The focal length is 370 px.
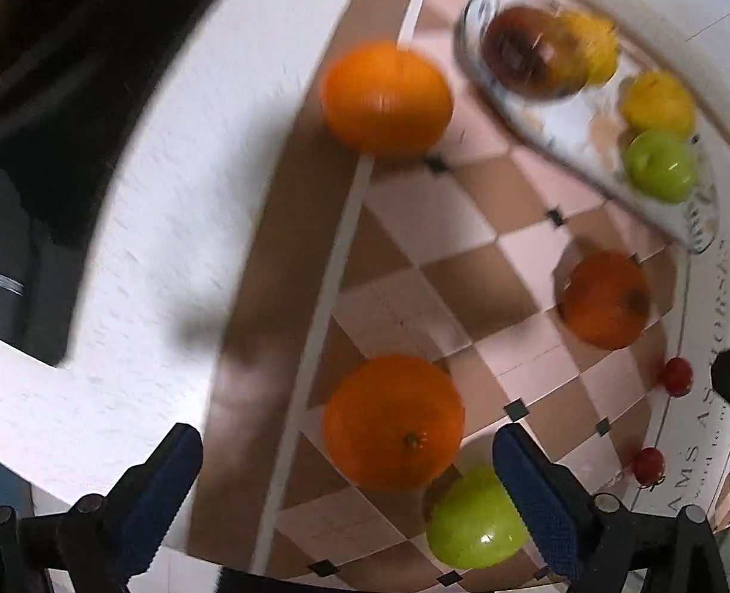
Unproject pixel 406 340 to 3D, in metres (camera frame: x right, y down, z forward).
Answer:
(0.021, 0.021, 0.178)

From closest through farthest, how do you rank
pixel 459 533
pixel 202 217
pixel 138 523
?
pixel 138 523 → pixel 459 533 → pixel 202 217

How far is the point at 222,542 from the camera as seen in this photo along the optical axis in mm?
159

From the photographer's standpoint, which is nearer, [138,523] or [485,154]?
[138,523]

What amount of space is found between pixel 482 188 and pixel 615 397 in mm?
160

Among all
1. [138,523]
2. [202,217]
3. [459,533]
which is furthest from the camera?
[202,217]

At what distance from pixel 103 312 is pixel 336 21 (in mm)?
224

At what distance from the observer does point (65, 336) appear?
0.152 meters

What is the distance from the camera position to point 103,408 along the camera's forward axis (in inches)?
6.16

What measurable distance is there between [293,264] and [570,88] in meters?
0.181

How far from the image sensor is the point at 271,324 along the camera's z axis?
17.0cm

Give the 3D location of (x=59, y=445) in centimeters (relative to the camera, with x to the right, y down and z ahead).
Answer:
(-18.6, 8.8, 15.0)

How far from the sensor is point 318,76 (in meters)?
0.181

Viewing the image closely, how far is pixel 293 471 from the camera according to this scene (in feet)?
0.548

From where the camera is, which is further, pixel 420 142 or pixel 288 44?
pixel 288 44

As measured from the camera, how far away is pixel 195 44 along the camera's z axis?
0.173 m

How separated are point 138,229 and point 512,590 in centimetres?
33.1

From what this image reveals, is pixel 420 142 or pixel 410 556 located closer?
pixel 420 142

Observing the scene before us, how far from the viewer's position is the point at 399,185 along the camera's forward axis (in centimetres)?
18.2

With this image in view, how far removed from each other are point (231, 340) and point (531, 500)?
145mm

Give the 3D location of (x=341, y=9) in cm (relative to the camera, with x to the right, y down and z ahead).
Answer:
(-1.2, -19.1, 18.6)

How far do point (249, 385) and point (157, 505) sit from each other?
0.103 meters

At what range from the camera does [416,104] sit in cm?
13.7
